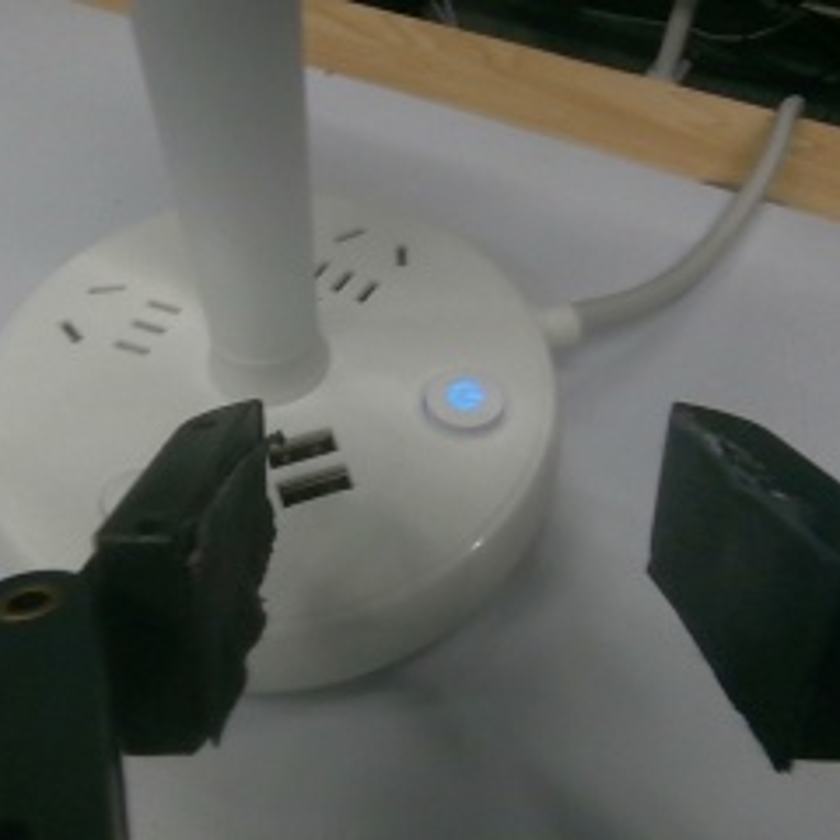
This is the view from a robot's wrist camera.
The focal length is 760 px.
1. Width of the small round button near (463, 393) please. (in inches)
About 0.6 in.
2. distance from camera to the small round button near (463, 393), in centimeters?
About 14.8 cm.
